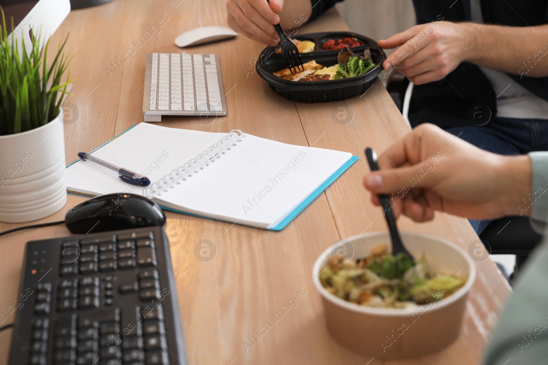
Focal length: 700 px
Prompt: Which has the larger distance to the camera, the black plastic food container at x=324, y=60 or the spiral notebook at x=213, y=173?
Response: The black plastic food container is the more distant one.

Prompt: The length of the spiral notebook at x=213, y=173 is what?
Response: Roughly 323 millimeters at its longest.

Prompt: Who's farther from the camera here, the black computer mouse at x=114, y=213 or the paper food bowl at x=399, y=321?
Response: My answer is the black computer mouse.

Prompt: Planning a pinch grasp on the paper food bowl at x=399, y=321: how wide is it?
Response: Best guess: 135 millimeters.

